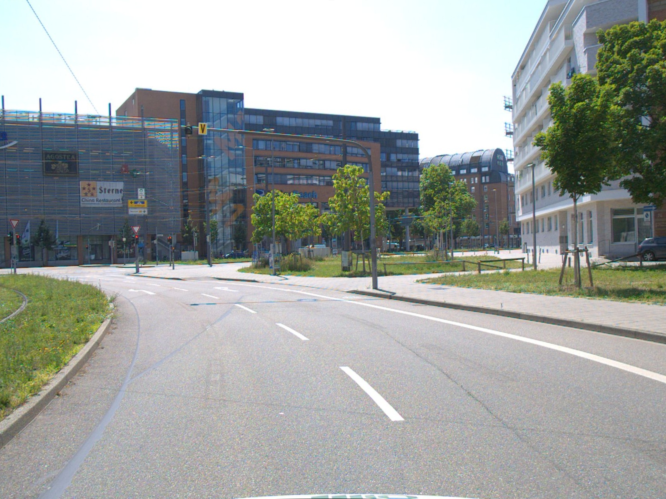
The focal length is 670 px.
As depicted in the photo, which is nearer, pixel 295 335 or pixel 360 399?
pixel 360 399

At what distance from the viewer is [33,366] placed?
337 inches

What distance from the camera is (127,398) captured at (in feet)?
23.6

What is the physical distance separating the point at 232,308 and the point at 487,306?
7320mm

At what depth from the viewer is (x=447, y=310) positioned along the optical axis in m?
18.1

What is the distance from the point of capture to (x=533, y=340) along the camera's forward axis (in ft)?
37.4

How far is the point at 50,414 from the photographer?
653 cm

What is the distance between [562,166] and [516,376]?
42.0 ft

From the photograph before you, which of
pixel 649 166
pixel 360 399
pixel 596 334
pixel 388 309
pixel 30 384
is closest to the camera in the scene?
pixel 360 399

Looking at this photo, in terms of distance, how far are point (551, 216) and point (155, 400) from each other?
60.8 meters

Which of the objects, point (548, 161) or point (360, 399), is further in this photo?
point (548, 161)

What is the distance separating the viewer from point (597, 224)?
154ft

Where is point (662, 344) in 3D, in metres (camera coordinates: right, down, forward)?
(5.13, 1.41, 10.51)

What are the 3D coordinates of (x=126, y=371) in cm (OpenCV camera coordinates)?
(-277, 156, 899)

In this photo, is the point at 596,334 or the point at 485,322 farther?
the point at 485,322

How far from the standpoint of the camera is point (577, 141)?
63.8 ft

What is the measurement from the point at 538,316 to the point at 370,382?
7.50 m

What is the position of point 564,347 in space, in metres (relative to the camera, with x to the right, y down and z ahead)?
(3.60, 1.45, 10.48)

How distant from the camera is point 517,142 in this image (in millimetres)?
77879

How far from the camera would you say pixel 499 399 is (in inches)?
272

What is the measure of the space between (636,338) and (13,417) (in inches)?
378

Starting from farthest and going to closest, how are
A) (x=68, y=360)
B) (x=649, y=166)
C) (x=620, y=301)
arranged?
(x=649, y=166) → (x=620, y=301) → (x=68, y=360)

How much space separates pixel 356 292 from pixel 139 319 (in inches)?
421
